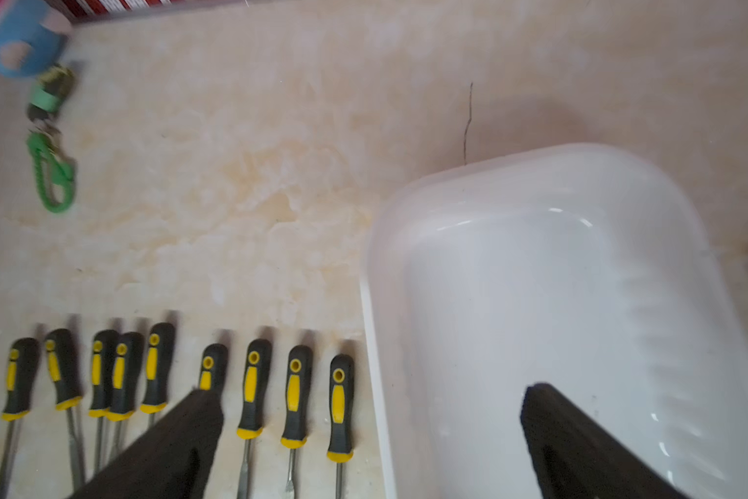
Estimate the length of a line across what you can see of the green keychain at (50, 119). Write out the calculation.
Physical size ≈ 14.0 cm
Endpoints: (50, 211), (51, 67)
Size in the image = √((51 - 50)² + (211 - 67)²) = 144 px
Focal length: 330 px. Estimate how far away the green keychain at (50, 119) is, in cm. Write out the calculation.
Distance from the camera = focal length × physical size / size in the image = 330 × 14.0 / 144 = 32.1 cm
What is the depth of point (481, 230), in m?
0.236
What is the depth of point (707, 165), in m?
0.215
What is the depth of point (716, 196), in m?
0.210
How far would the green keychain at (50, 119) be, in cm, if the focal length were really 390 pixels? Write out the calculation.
Distance from the camera = focal length × physical size / size in the image = 390 × 14.0 / 144 = 37.9 cm
